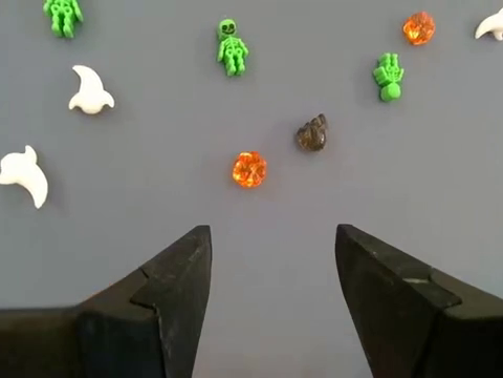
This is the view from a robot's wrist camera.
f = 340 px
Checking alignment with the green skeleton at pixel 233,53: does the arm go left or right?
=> That's left.
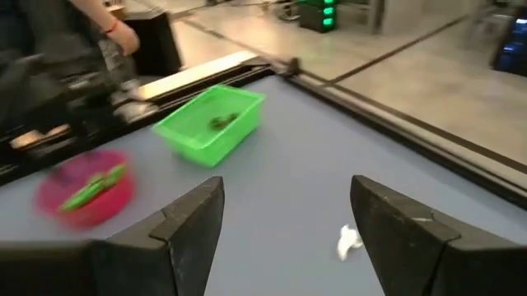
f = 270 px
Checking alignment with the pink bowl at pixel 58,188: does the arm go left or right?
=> That's left.
